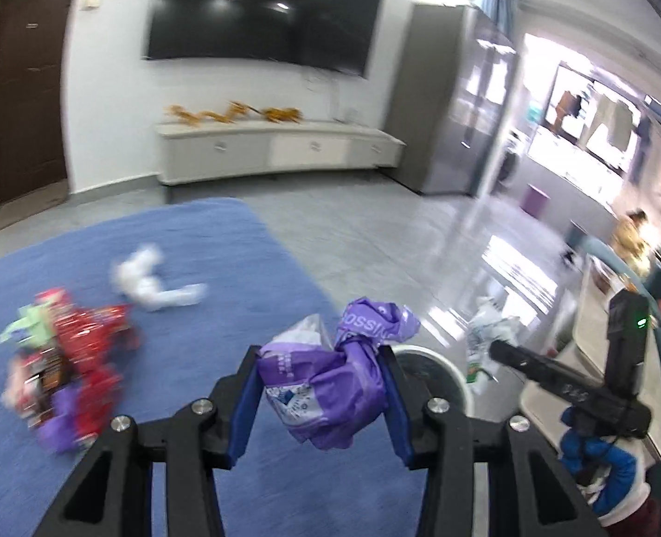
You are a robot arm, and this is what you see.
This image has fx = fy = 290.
Please tell me the depth of the grey tall cabinet @ (436, 99) as seen from the camera.
1) 1.81 m
2) 1.11 m
1
Hey, which is nearer the camera, the white TV cabinet @ (279, 146) or the blue table @ (232, 243)?
1) the blue table
2) the white TV cabinet
1
Where along the depth axis is the crumpled white tissue @ (153, 280), counting from the camera?
1) 0.43 m
2) 0.28 m
2
How far does the camera sit from the spot at pixel (172, 138)?
1) 0.69 m
2) 1.97 m
3) 0.41 m
4) 1.17 m
4
Depth of the spot at pixel (507, 116) from the viewer?
1) 4.34 m
2) 2.16 m
3) 1.08 m
2
Determine whether the spot at pixel (388, 86) is positioned farther from the camera than the spot at pixel (313, 197).
1) No
2) Yes
2
Quick check: how far is the blue table @ (232, 243) from the crumpled white tissue @ (153, 280)?
1) 0.15 m
2) 0.21 m
1
how about the spot at pixel (400, 143), is it farther than 4 m from the camera
1) Yes
2) No
2
